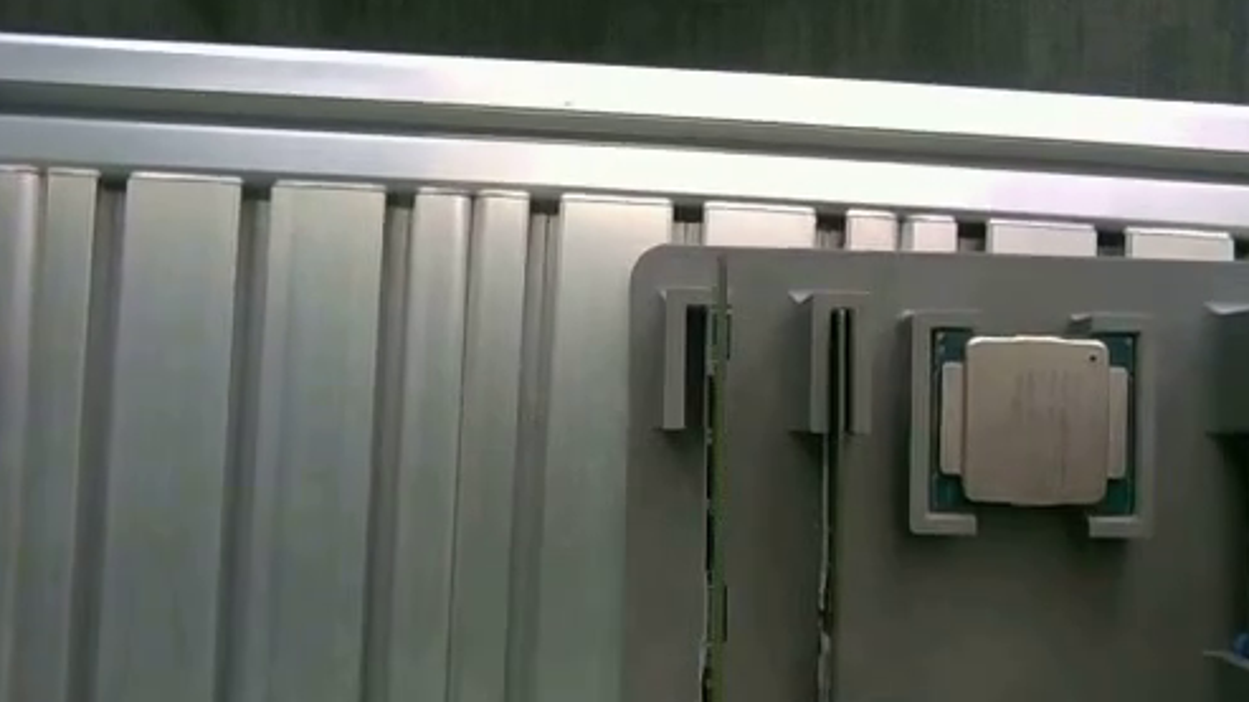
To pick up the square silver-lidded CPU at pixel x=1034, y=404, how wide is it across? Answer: 0.049 m
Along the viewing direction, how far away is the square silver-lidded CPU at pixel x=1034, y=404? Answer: 0.257 m
